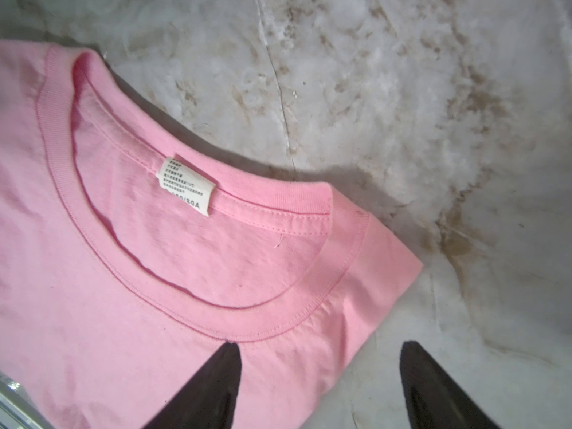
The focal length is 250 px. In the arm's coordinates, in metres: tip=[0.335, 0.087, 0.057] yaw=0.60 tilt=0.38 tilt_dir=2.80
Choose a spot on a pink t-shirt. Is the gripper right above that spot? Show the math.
Pink t-shirt: at (119, 282)
Going straight down, the gripper lands at: (337, 308)
Gap right in the picture ≈ -0.137 m
Gap up in the picture ≈ 0.002 m
Picture right, in the arm's axes = (cos(yaw), sin(yaw)) = (cos(0.60), sin(0.60)) = (0.825, 0.565)
Picture up, in the arm's axes = (-sin(yaw), cos(yaw)) = (-0.565, 0.825)
Move = gap right · picture right + gap up · picture up = -0.137 · (0.825, 0.565) + 0.002 · (-0.565, 0.825) = (-0.114, -0.076) m
Target = tip + move = (0.335, 0.087) + (-0.114, -0.076) = (0.221, 0.011) m
Length of the move = √((-0.114)² + (-0.076)²) = 0.137 m
Lined up (within 0.02 m)? 0.137 ≥ 0.02, so no
